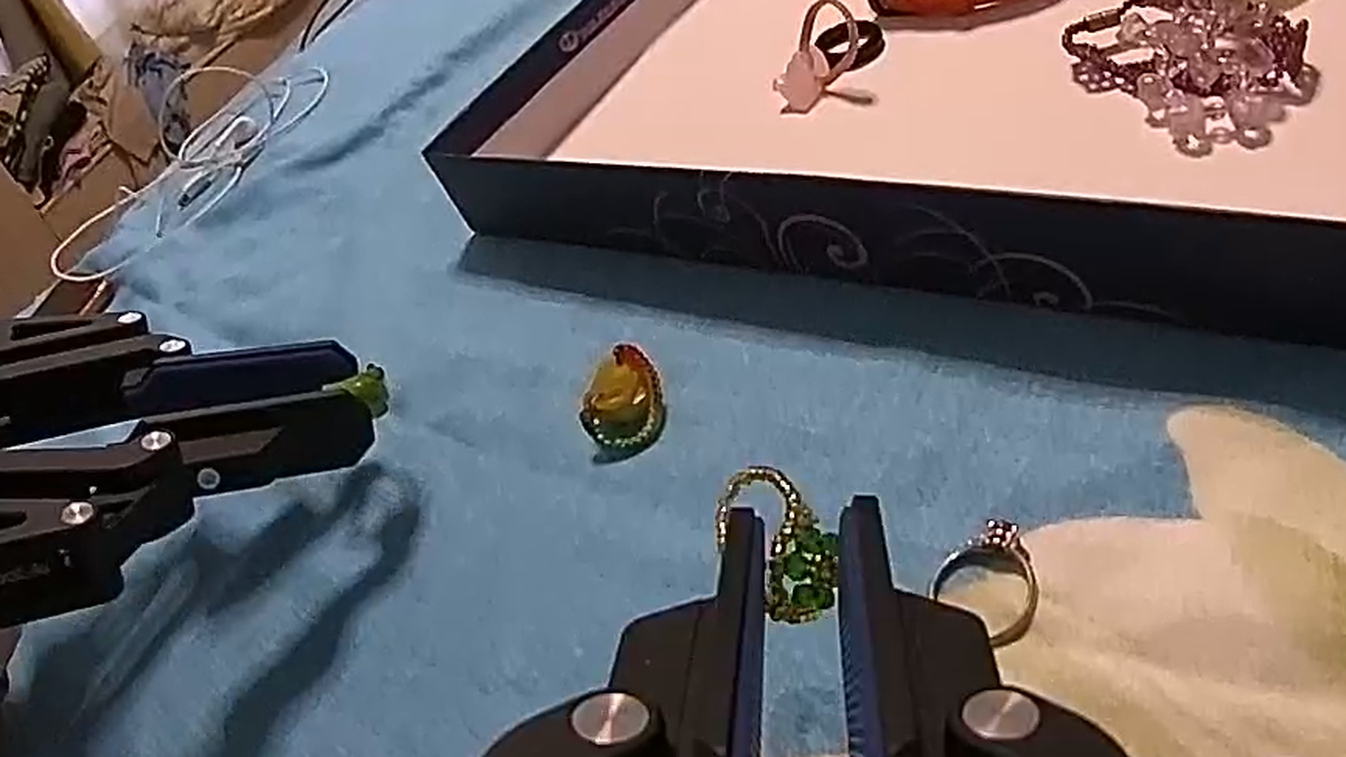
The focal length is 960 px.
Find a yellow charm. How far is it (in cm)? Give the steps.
Location: (624, 398)
Edges: (622, 342), (622, 457)
Apparent size = 457 - 342 = 115 px
True size ~ 2.6 cm
Distance = focal length * true size / apparent size = 960 * 2.6 / 115 = 21.7 cm
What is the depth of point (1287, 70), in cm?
21.5
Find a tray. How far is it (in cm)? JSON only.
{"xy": [1023, 251], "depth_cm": 18.4}
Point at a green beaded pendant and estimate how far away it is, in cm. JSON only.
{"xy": [801, 566], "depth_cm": 12.8}
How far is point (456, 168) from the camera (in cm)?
27.2
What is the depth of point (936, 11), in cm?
29.1
